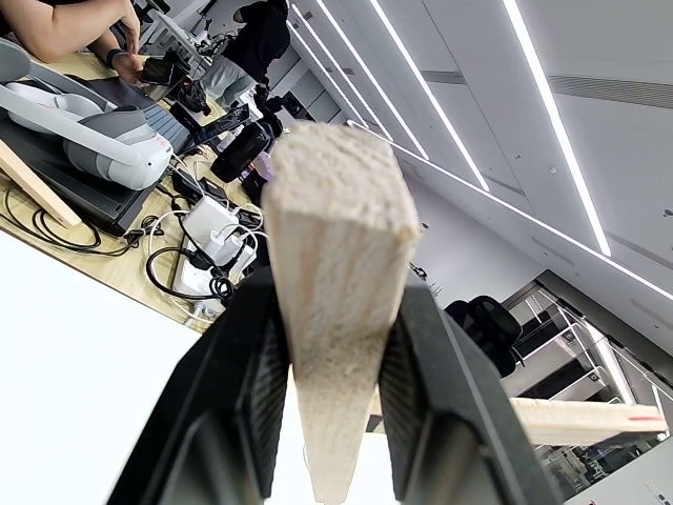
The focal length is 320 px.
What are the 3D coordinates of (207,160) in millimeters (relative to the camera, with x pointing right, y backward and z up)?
(-426, -1070, 335)

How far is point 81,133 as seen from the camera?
0.42m

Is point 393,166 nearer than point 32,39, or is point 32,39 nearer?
point 393,166

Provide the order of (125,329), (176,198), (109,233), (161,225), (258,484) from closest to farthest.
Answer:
(258,484)
(125,329)
(109,233)
(161,225)
(176,198)

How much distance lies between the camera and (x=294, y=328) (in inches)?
2.68

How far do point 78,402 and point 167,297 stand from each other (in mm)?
201

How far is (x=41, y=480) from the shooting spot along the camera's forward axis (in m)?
0.22

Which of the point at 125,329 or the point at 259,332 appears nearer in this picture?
the point at 259,332

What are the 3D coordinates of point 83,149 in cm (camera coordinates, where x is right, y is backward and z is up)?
(-34.3, -43.4, 15.0)

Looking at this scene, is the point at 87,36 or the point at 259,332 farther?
the point at 87,36

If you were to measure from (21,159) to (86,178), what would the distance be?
79 millimetres

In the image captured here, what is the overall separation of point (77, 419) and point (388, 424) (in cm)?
31.7

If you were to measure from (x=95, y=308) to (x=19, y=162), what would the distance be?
0.672 ft

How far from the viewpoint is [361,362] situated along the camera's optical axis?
2.87 inches

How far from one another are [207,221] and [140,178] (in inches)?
4.64

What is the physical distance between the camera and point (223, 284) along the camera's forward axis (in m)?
0.52

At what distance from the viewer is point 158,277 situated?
47.4 centimetres

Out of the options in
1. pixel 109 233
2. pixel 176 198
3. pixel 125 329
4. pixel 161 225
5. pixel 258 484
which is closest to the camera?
pixel 258 484

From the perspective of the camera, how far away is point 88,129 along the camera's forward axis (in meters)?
0.42

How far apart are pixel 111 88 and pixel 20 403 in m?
0.89

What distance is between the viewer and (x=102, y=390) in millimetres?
299

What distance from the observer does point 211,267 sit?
0.54m

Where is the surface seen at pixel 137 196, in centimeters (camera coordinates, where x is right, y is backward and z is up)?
(-33.0, -53.3, 10.7)
